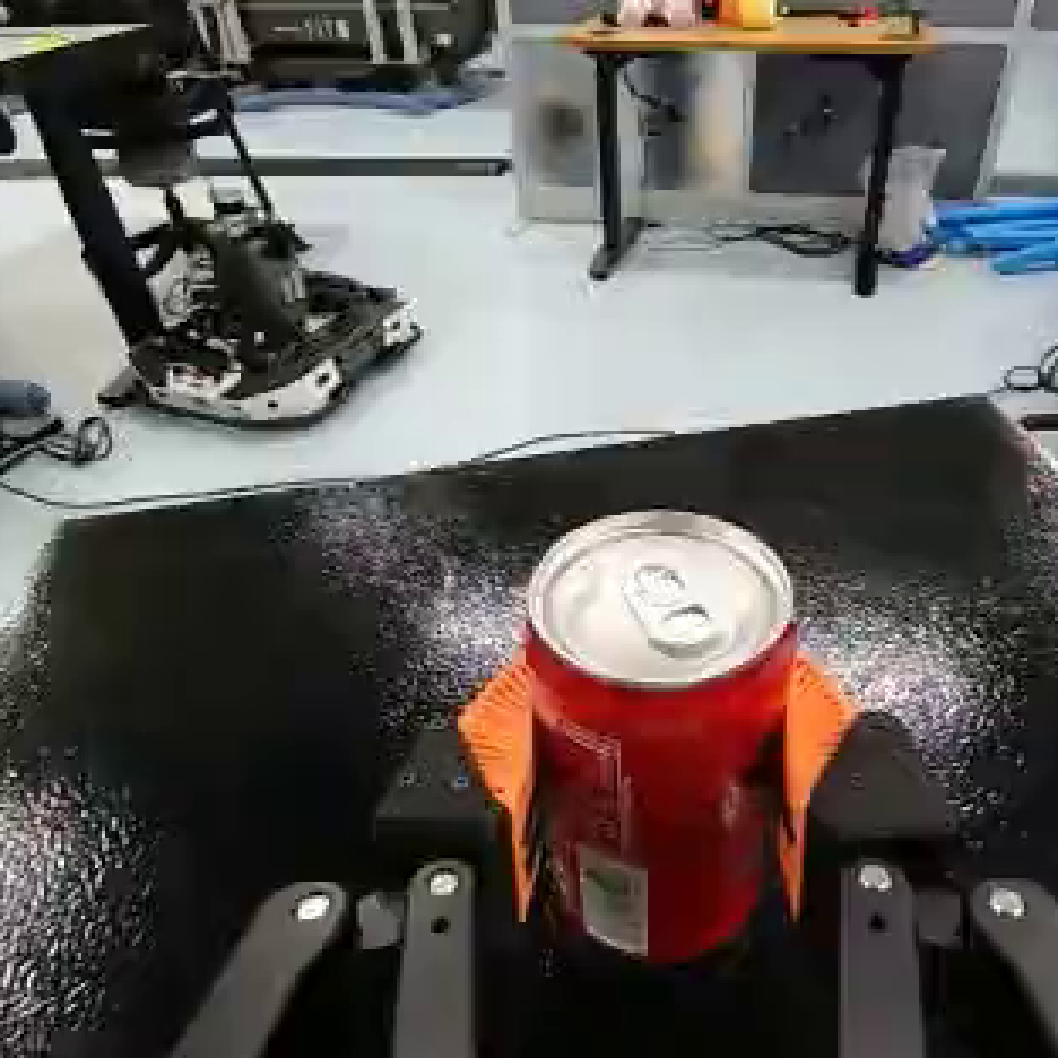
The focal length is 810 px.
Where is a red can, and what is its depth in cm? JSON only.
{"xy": [659, 754], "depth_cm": 15.8}
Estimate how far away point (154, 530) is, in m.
0.36
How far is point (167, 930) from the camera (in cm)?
21.6
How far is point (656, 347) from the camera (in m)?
2.31
